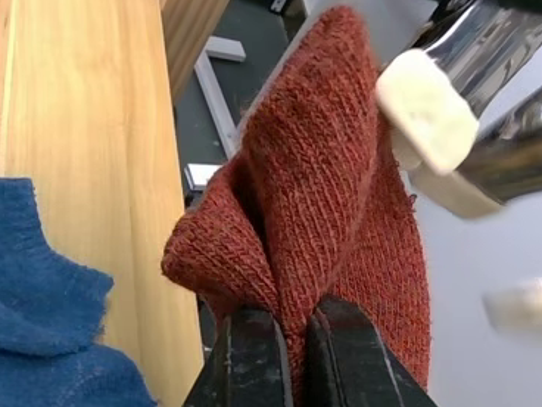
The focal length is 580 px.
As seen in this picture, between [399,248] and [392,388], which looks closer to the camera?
[392,388]

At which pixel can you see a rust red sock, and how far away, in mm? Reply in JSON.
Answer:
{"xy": [321, 217], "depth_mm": 91}

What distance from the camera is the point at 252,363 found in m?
0.072

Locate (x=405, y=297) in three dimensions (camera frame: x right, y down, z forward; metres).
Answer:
(0.025, 0.017, 0.107)

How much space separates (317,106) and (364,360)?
0.131 ft

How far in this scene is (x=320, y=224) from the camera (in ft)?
0.297

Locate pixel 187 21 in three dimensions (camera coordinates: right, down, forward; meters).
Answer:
(-0.064, -0.138, 0.450)

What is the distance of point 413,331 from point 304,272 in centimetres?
3.2

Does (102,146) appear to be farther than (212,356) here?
Yes

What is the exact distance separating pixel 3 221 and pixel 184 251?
7.85 inches

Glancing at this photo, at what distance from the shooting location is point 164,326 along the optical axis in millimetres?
280

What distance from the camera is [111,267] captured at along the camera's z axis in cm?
28.4

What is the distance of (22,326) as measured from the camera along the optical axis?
22.8 centimetres

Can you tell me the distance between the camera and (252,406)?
0.215 ft

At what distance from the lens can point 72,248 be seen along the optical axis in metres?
0.279

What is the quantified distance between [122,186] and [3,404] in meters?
0.139

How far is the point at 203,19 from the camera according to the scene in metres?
0.452
